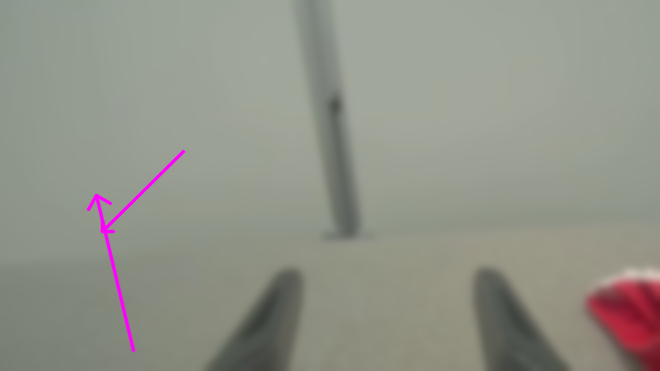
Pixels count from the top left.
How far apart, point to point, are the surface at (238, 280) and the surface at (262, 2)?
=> ~0.483 metres
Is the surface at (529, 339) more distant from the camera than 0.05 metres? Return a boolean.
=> true
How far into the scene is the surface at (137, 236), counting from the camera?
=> ~0.954 metres
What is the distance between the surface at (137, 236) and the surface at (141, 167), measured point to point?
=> ~0.165 metres
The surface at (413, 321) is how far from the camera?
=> ~0.334 metres
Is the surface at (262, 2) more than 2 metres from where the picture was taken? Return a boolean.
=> false
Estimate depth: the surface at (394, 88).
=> ~0.720 metres
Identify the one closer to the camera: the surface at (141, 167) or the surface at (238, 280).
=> the surface at (238, 280)
